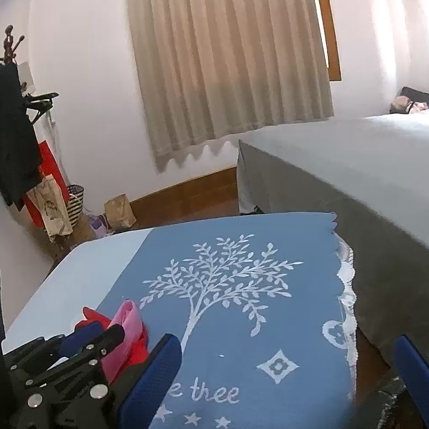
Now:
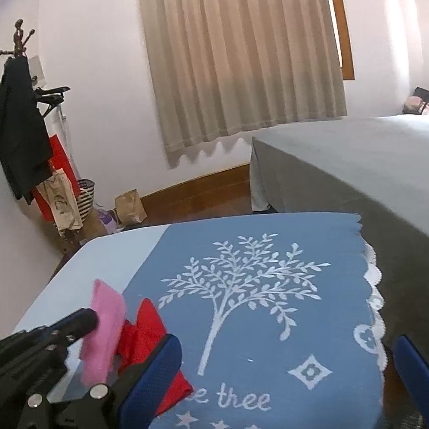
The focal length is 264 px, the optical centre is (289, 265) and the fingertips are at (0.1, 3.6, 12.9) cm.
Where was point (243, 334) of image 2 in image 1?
[216, 332]
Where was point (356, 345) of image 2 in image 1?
[324, 341]
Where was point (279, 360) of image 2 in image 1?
[249, 355]
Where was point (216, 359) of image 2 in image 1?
[190, 355]
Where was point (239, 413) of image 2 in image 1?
[210, 406]
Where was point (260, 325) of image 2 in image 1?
[232, 322]
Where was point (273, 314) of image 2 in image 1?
[245, 311]
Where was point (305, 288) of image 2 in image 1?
[277, 286]
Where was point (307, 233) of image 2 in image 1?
[283, 233]
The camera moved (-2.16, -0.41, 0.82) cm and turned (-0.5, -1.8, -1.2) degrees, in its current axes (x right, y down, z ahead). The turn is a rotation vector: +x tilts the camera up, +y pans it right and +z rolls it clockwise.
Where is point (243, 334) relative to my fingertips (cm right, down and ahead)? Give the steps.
Match in image 1: (216, 332)
Lens distortion: too large to triangulate
Depth ≈ 24.1 cm
Right of the camera ≈ -4.4 cm
Down from the camera ≈ 6.6 cm
Offset = (right, down, depth) - fingertips = (-4.4, 6.6, 24.1) - (0.1, 3.6, 12.9) = (-4.5, 3.0, 11.2) cm
If I closed now, would that point be between the fingertips? no
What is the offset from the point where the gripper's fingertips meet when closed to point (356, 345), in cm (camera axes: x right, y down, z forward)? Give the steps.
Match in image 1: (324, 341)
Lens distortion: too large to triangulate
Depth ≈ 21.8 cm
Right of the camera ≈ 5.8 cm
Down from the camera ≈ 7.0 cm
Offset = (right, down, depth) - fingertips = (5.8, 7.0, 21.8) - (0.1, 3.6, 12.9) = (5.7, 3.4, 8.9) cm
If I closed now, would that point be between the fingertips? no
